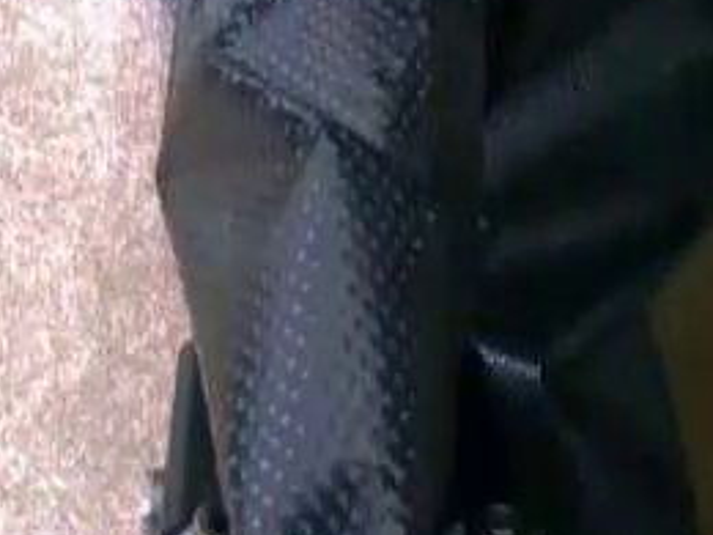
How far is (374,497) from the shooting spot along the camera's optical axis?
8.9cm

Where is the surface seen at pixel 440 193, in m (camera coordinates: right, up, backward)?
(0.008, 0.006, -0.096)

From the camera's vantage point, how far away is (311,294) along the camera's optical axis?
9.3cm

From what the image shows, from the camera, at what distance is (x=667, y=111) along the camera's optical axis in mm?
141

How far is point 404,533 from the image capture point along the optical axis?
0.09 metres

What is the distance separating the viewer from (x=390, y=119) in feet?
0.32

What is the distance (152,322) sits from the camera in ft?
1.09

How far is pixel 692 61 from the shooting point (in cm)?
14.0

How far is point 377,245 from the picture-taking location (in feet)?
0.31

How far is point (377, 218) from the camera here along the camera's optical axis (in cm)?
9.5
